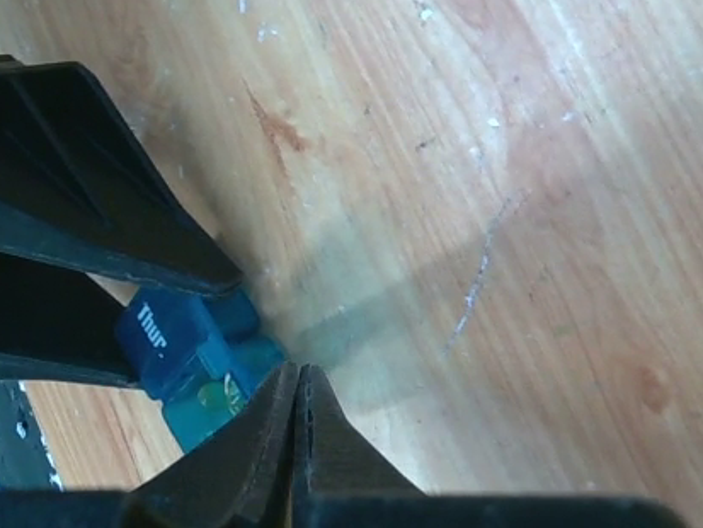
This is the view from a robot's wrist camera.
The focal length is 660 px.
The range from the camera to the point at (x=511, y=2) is 13.9cm.
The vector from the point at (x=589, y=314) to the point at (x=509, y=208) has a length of 2.8cm.
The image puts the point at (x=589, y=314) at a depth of 13.8cm.
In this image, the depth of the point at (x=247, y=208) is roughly 19.4cm.
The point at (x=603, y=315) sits 13.6cm from the camera.
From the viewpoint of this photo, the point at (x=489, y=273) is 15.0cm away.
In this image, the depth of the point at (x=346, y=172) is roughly 17.1cm.
